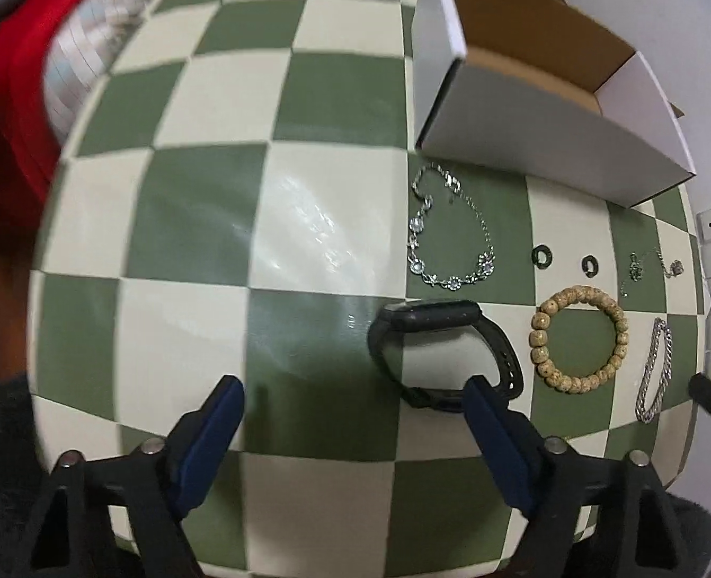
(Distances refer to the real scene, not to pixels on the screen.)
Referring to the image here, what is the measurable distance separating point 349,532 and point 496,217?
18.9 cm

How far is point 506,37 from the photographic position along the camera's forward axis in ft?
0.573

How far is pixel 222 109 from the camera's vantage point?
16.3cm

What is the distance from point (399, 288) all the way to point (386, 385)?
1.85 inches

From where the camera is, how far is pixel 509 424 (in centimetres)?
8.2

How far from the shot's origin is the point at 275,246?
0.505ft

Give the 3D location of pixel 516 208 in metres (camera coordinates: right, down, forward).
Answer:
(0.094, -0.047, 0.169)

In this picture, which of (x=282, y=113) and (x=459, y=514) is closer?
(x=459, y=514)

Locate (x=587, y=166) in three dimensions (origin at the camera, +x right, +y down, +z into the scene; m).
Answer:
(0.144, -0.075, 0.153)

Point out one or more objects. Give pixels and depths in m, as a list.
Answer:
- open box (551,104): 0.114 m
- black watch (447,353): 0.154 m
- checkered table (201,225): 0.152 m

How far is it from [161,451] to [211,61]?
0.230 meters

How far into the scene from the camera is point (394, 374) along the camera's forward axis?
15.0 centimetres

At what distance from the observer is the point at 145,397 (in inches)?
5.39

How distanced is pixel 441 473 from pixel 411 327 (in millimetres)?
86

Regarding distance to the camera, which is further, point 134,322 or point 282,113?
point 282,113

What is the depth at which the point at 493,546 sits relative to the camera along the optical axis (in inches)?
5.49

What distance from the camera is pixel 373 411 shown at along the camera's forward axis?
147 millimetres
